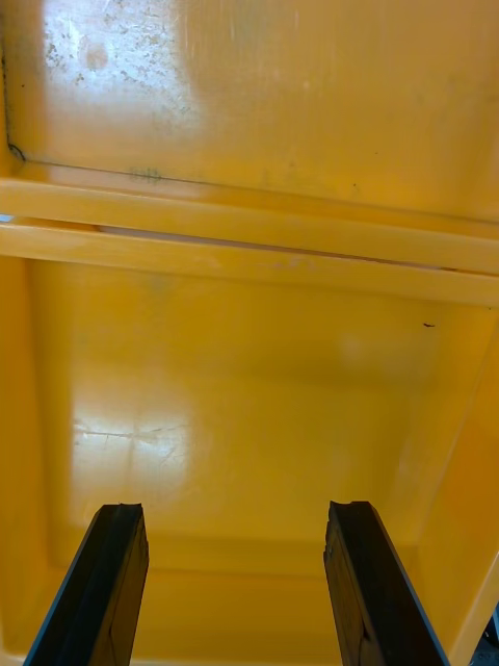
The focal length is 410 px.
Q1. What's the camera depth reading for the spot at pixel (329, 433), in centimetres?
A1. about 29 cm

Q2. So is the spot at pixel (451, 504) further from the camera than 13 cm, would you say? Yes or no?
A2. yes

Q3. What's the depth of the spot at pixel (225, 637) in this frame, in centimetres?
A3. about 31 cm

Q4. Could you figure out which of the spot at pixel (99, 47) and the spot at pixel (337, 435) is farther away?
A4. the spot at pixel (337, 435)

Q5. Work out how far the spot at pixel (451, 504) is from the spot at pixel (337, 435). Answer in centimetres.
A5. about 10 cm

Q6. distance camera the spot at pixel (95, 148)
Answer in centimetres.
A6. about 22 cm

